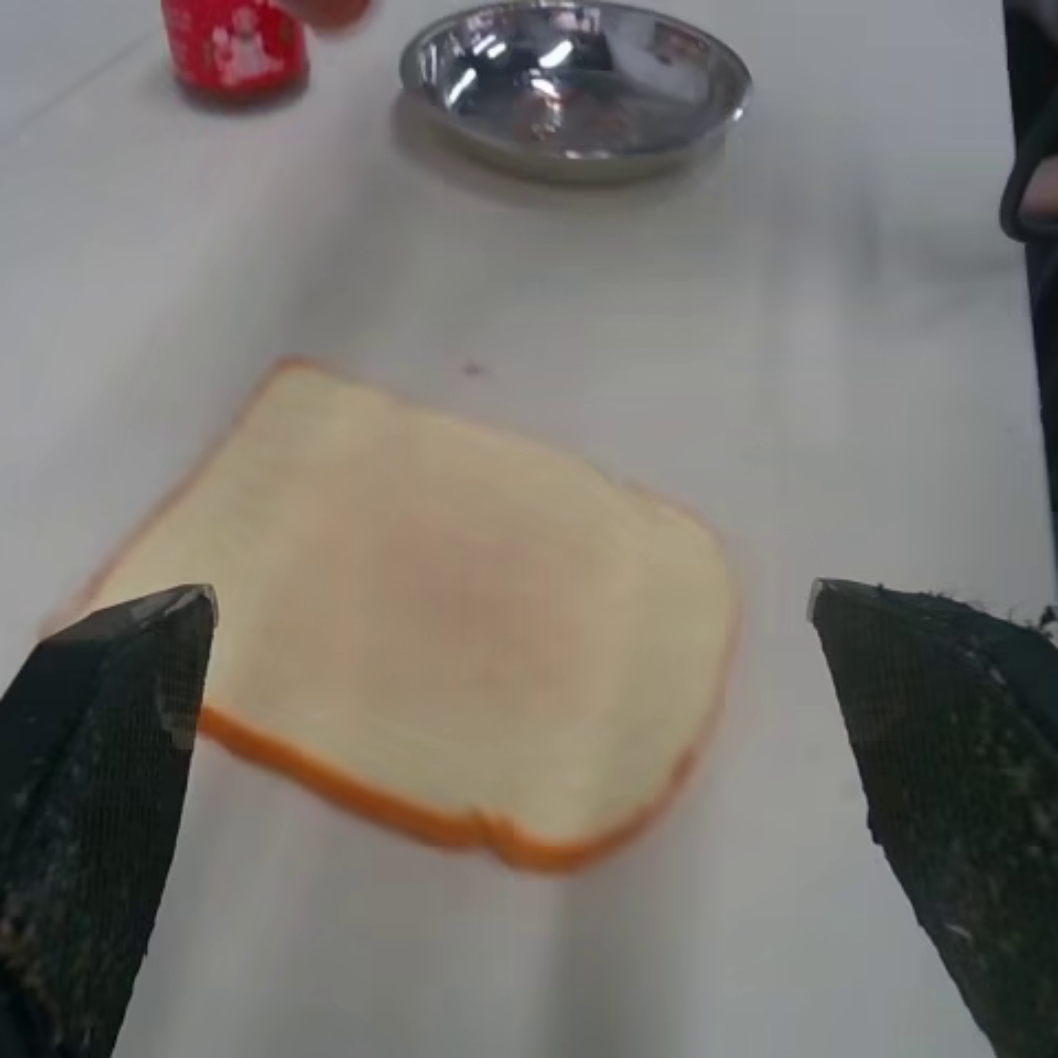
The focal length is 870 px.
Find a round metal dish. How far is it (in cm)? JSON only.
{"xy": [576, 84], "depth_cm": 37.9}
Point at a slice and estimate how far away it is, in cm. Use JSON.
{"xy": [444, 640], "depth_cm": 20.9}
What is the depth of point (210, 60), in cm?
35.1
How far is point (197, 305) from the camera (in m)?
0.29
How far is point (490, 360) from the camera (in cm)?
27.8
